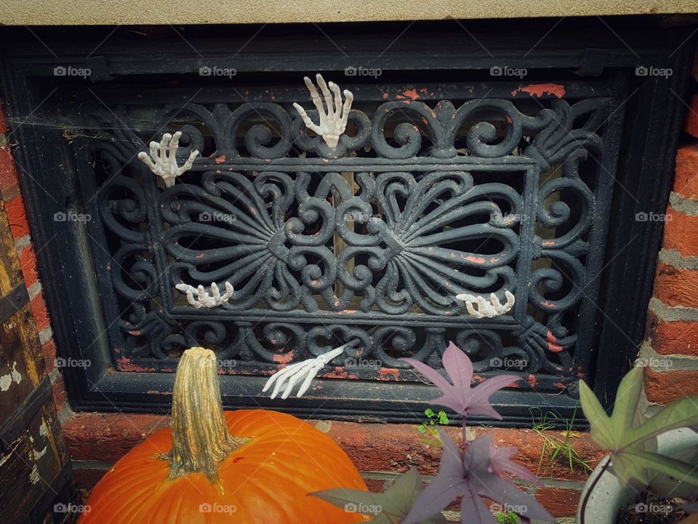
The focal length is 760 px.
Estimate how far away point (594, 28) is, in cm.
80.2
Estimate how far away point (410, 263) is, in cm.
92.5
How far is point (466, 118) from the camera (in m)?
0.879
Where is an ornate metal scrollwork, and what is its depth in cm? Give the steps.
Location: (358, 236)
Edges: (104, 247), (591, 225)
Size in pixels = sqrt((591 - 104)^2 + (247 - 225)^2) = 487 px
Real size ≈ 59.6 cm
Depth = focal length * real size / size in pixels = 760 * 59.6 / 487 = 93.0 cm
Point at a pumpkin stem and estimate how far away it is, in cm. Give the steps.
Location: (199, 418)
Edges: (196, 347), (201, 472)
Size in pixels = sqrt((201 - 196)^2 + (472 - 347)^2) = 125 px
Real size ≈ 12.3 cm
Depth = focal length * real size / size in pixels = 760 * 12.3 / 125 = 74.8 cm
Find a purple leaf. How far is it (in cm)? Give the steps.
Location: (462, 384)
Edges: (401, 358), (500, 415)
Size in pixels = sqrt((500 - 401)^2 + (415 - 358)^2) = 114 px
Real size ≈ 9.8 cm
Depth = focal length * real size / size in pixels = 760 * 9.8 / 114 = 65.3 cm
